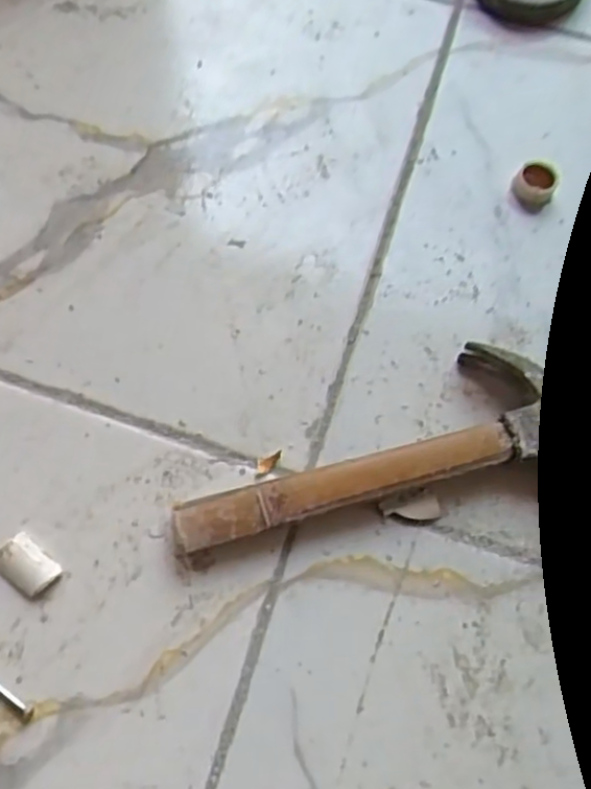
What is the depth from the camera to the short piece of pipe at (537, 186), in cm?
46.9
